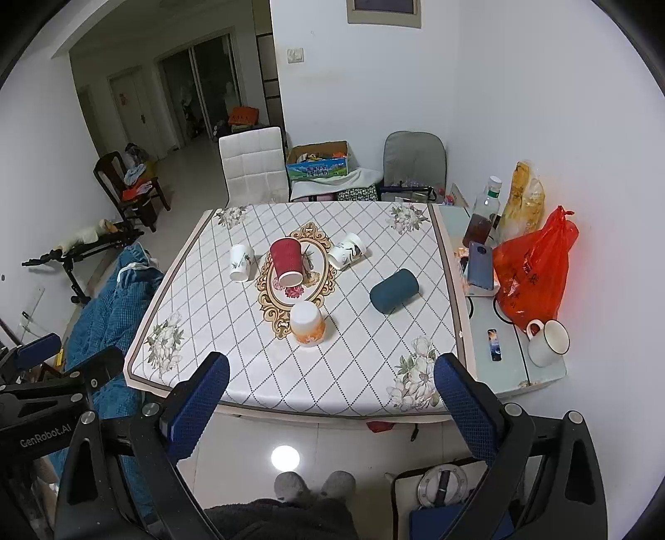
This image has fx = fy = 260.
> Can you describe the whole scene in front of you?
I'm looking down at a table with a white, diamond-patterned floral cover and several cups on it. Chairs and a cardboard box are on the far side, and a red plastic bag, a bottle and a mug sit by the wall on the right. Two dark gripper arms reach in from the bottom of the view.
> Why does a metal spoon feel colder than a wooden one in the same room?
Metal conducts heat away from your hand faster than wood does.
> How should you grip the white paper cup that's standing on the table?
Gently, so it doesn't crush.
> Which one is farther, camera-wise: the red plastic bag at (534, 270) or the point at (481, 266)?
point at (481, 266)
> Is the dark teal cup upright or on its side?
On its side.
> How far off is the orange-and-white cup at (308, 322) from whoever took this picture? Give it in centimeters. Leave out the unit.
54.0
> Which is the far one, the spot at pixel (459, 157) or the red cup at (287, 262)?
spot at pixel (459, 157)
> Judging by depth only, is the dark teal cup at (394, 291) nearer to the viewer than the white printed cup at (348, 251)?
Yes
